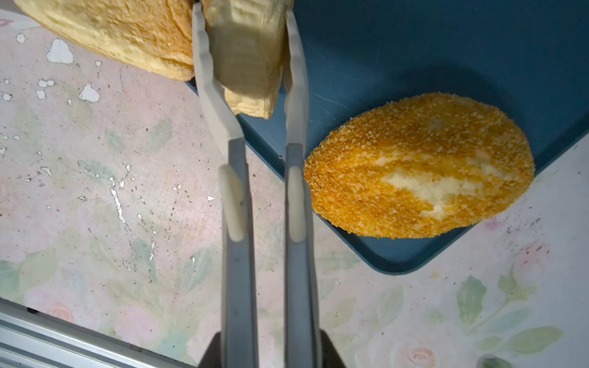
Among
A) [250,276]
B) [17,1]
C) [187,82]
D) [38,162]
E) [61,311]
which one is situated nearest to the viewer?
[250,276]

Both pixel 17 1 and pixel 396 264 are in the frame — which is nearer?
pixel 17 1

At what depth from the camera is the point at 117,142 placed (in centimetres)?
22.8

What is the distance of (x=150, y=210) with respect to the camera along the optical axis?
0.810 ft

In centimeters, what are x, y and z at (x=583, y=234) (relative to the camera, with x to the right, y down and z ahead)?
(26.0, 4.2, 28.1)

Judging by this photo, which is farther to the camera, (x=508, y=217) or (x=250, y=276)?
(x=508, y=217)

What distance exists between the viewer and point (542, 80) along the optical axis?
9.24 inches

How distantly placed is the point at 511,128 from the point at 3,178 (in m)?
0.413

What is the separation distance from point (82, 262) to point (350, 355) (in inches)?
11.44

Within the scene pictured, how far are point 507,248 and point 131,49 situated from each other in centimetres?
34.5

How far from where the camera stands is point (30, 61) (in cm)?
20.6

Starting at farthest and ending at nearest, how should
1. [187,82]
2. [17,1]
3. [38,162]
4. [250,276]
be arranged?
1. [38,162]
2. [187,82]
3. [17,1]
4. [250,276]

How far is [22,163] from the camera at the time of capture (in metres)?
0.227

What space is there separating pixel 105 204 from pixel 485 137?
30.2 centimetres

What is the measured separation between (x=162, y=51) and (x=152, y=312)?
24.0cm

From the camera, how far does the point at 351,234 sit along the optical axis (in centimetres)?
25.8

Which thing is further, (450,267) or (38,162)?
(450,267)

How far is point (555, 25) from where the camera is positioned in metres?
0.224

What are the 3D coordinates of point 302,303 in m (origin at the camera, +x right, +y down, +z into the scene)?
(0.002, 0.028, 0.071)

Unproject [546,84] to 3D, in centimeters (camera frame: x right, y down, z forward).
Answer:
(19.1, -7.2, 23.6)

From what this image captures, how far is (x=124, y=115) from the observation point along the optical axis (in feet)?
0.732

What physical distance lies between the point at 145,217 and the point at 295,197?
8.64 inches

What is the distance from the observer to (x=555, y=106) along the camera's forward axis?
0.792 feet
